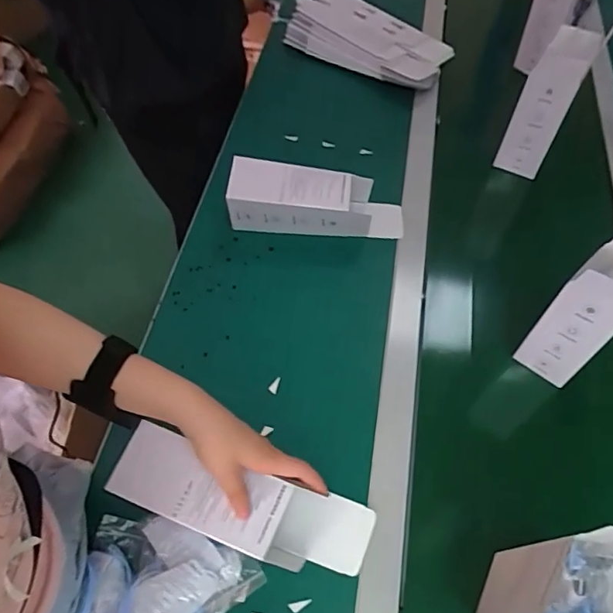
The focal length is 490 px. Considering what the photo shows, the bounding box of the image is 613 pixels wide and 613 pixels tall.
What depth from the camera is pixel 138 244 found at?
214.5 centimetres

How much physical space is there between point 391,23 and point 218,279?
2.095 ft

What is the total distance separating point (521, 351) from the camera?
595 mm

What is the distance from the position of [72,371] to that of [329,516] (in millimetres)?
280

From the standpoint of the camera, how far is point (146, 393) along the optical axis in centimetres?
41.5

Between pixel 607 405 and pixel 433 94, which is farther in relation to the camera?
pixel 433 94

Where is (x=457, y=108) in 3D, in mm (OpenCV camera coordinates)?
(473, -599, 1557)

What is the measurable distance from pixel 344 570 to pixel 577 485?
38.0cm

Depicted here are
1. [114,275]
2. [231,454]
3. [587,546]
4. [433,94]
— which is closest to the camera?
[587,546]

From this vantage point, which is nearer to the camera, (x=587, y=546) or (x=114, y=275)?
(x=587, y=546)

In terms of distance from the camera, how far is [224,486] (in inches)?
16.84

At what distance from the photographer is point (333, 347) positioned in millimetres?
705

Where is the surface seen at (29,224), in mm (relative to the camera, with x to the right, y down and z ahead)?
(-1050, -293, 2031)

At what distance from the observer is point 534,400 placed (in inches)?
26.01

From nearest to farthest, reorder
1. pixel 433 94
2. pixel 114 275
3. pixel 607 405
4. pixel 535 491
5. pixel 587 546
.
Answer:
pixel 587 546 < pixel 607 405 < pixel 535 491 < pixel 433 94 < pixel 114 275

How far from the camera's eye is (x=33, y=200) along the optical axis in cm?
201.1

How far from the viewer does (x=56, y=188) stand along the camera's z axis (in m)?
2.009

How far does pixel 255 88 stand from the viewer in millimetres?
1193

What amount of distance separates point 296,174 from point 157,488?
0.435 metres

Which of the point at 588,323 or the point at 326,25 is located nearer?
the point at 588,323

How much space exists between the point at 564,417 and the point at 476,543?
0.838 ft

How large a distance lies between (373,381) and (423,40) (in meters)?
0.654

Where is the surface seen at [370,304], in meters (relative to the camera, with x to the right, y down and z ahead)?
(0.091, 0.001, 0.682)
